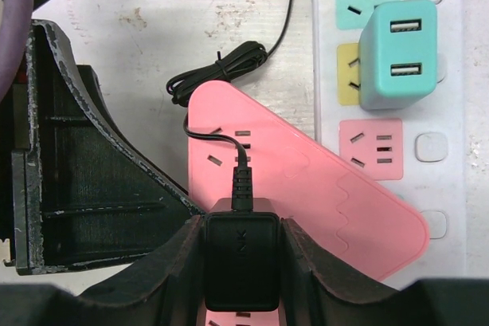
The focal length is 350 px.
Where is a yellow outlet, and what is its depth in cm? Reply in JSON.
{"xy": [348, 49], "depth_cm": 18.9}
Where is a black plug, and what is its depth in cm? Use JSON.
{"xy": [240, 239], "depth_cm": 12.7}
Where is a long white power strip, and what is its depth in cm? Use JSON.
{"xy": [430, 186], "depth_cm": 18.0}
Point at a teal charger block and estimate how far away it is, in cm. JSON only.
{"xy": [399, 34], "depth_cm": 14.1}
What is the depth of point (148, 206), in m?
0.153
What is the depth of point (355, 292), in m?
0.070
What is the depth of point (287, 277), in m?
0.115
